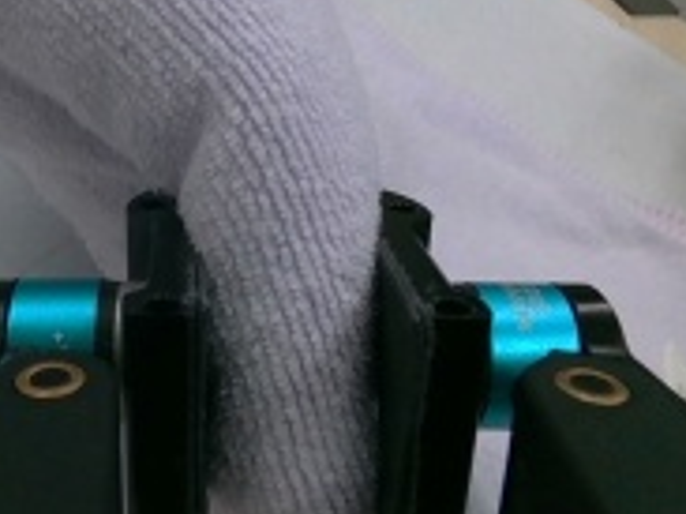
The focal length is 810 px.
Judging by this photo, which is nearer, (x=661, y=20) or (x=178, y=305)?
(x=178, y=305)

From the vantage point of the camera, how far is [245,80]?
86mm

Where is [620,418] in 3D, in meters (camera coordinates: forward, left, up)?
(0.072, -0.022, -0.013)

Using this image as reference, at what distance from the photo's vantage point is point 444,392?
0.078 meters

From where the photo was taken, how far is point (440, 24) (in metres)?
0.315

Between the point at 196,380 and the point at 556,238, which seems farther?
the point at 556,238

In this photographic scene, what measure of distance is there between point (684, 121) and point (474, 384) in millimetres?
304

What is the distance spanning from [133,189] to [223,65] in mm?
26

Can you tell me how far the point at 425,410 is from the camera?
7.9cm

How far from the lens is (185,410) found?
0.249ft

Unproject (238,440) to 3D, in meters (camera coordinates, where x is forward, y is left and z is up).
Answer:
(0.085, 0.011, -0.019)

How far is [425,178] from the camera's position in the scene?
0.774 ft

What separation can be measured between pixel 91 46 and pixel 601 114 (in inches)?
10.49

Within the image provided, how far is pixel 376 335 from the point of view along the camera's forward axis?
0.089m

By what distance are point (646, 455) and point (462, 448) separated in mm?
18

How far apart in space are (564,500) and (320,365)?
0.028 m

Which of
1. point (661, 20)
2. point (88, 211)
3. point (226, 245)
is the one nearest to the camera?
point (226, 245)

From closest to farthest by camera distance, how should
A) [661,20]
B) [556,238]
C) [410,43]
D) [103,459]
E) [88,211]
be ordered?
[103,459]
[88,211]
[556,238]
[410,43]
[661,20]

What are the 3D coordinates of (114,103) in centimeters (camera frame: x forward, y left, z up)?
(8.9, 2.6, 1.8)

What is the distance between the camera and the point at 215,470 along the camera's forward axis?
8.6cm

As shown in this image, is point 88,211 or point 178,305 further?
point 88,211

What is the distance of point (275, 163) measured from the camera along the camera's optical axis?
8.6cm

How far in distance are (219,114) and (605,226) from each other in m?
0.194
